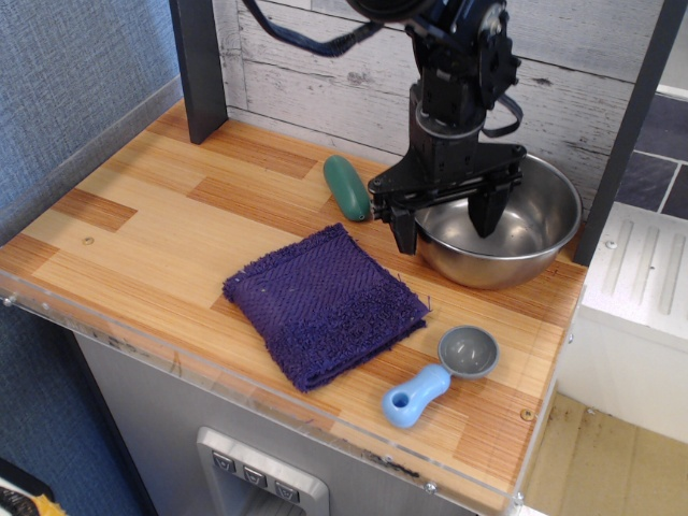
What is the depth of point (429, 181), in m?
0.41
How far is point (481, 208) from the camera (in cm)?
44.4
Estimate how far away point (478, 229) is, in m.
0.46
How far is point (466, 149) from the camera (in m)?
0.39
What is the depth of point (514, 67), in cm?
36.4
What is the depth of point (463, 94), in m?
0.35
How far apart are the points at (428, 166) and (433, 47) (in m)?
0.07
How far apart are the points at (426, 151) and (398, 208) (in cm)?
4.1
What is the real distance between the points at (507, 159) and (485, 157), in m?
0.01
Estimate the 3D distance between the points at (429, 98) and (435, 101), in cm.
0.4
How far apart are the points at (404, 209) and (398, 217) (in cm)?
0.8
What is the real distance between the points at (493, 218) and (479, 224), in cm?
1.2
